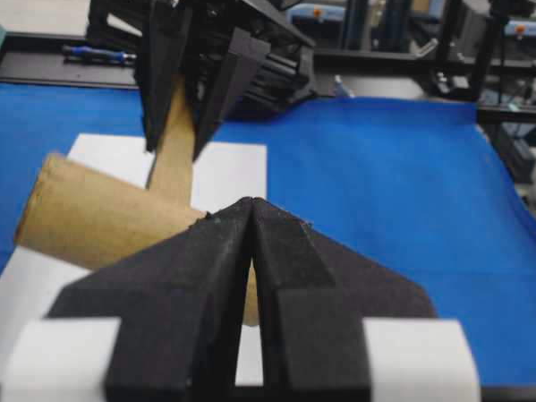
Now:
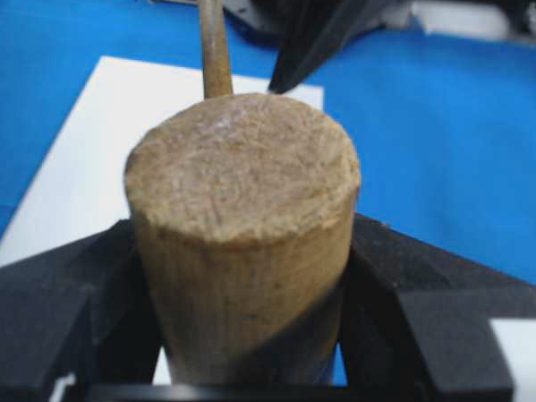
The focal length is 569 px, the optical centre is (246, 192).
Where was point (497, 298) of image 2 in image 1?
on the gripper
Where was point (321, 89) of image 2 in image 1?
[264, 146]
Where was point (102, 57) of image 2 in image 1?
[79, 134]
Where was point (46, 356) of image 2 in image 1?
on the gripper
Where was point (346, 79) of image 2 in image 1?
[286, 137]
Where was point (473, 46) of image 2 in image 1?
[391, 105]
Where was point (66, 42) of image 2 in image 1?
[49, 127]
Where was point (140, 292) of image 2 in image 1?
on the gripper
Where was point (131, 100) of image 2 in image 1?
[107, 166]
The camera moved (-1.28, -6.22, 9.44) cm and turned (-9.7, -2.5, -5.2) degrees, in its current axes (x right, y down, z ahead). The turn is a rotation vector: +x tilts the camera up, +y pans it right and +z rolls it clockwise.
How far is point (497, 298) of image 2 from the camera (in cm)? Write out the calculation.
In image 1: it moves with the camera, so can't triangulate
Depth by eye ≈ 8.9 cm
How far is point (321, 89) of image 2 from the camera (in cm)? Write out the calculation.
In image 1: (264, 146)
Lens distortion: small
With the camera's turn undone = (264, 146) rotated by (9.7, 2.5, 5.2) degrees = (298, 50)
Shift in y = 50 − 89 = -39 px
Pixels from centre = 50 − 192 = -142 px
Depth = (focal length × move down − pixels from centre × move ahead) ÷ shift = (569 × (-6.22) − (-142) × 9.44) ÷ (-39) = (-3539.18 − (-1340.48)) ÷ (-39) = -2198.7 ÷ (-39) = 56.4 cm
